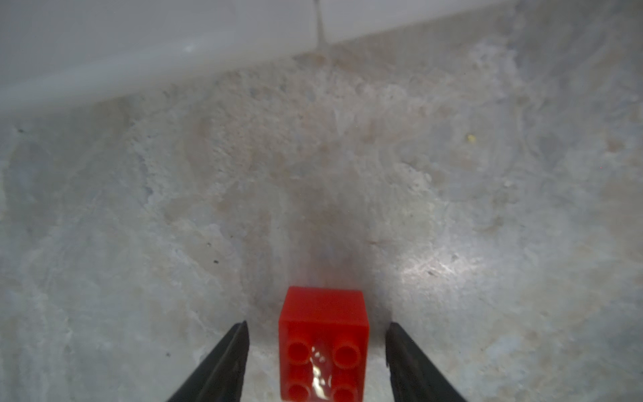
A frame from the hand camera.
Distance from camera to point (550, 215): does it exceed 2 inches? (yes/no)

Yes.

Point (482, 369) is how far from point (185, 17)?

The distance is about 7 inches.

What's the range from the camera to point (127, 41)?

I'd estimate 3 inches.

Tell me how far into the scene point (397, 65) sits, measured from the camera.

Close to 3 inches.

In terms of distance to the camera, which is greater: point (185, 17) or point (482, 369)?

Point (482, 369), I'd say.

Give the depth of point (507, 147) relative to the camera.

3 inches from the camera.

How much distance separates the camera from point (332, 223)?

About 4 inches from the camera.

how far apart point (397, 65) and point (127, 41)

About 4 inches.

